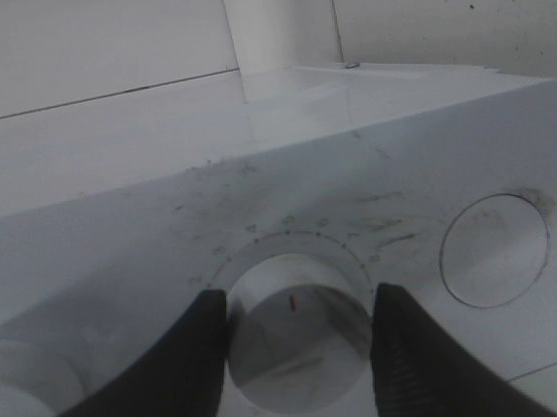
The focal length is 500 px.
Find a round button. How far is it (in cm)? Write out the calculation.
Location: (494, 245)
Edges: (494, 196), (494, 306)
Span in the image = 306 − 196 = 110 px
Real span ≈ 3.4 cm
Distance from the camera = focal length × real span ÷ span in the image = 500 × 3.4 ÷ 110 = 15.5 cm
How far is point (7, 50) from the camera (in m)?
0.78
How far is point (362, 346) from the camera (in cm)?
12.2
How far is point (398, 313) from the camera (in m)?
0.10
